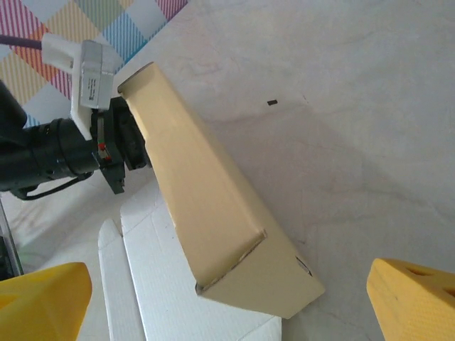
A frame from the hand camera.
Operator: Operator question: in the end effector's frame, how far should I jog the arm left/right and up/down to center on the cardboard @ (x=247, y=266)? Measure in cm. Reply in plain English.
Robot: Move the gripper 0.9 centimeters right and 2.4 centimeters down.
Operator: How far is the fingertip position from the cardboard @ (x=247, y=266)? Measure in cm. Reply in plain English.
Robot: About 3.9 centimeters from the cardboard @ (x=247, y=266).
